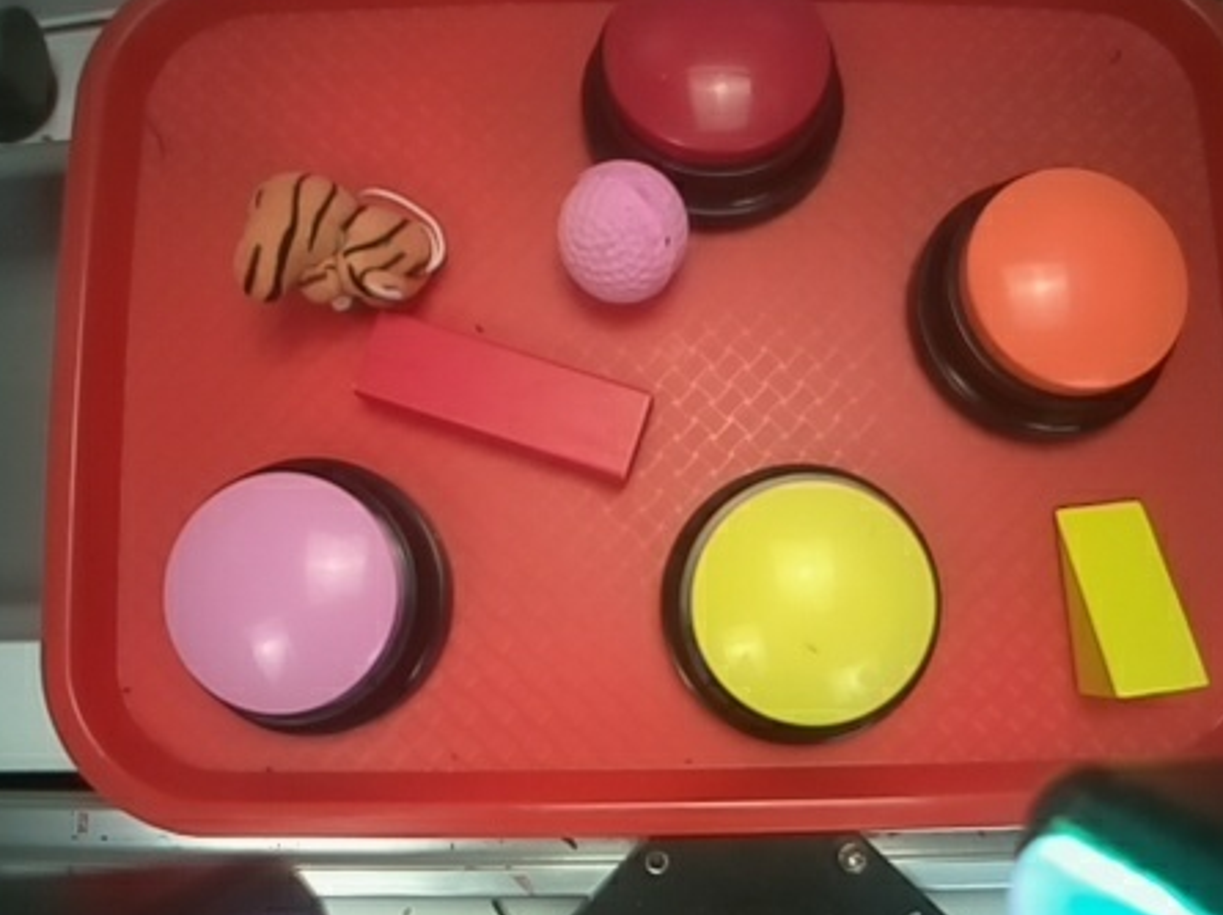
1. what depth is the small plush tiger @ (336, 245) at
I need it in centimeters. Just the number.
27.6
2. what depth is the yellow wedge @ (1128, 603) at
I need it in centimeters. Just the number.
28.9
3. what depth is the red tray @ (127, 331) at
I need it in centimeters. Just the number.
30.0
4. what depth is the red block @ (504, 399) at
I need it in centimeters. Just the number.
28.9
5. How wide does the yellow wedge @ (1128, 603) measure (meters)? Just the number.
0.037
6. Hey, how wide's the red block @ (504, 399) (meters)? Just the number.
0.028
